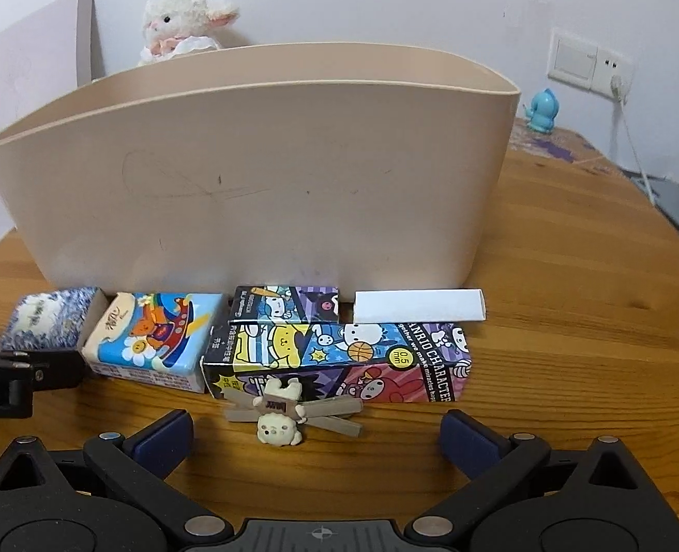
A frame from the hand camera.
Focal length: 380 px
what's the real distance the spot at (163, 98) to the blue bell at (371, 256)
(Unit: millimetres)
I can't see the blue bell here.
